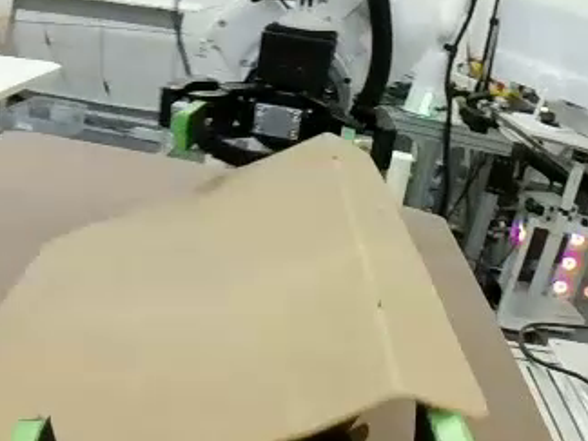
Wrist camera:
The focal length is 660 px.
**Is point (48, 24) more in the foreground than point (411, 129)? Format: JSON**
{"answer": false}

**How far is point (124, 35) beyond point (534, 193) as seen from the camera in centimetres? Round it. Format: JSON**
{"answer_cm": 100}

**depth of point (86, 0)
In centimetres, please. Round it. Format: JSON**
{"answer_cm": 303}

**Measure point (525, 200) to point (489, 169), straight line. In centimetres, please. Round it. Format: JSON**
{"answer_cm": 24}

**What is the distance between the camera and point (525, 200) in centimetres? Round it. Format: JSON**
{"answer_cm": 252}

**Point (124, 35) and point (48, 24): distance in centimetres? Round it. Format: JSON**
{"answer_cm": 45}

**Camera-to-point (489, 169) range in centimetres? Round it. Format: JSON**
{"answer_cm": 242}

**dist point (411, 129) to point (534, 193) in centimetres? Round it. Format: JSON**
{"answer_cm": 66}

